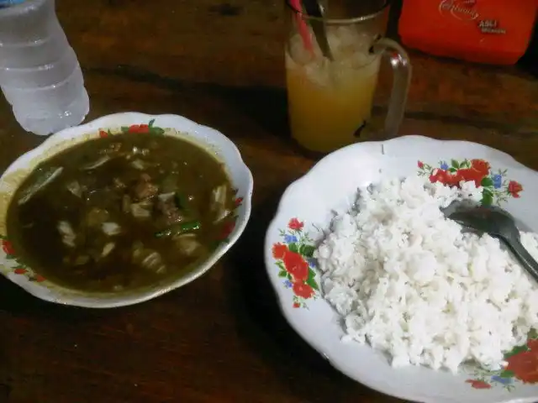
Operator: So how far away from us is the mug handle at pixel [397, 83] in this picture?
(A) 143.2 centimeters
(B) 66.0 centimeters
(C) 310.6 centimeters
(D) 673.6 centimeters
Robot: B
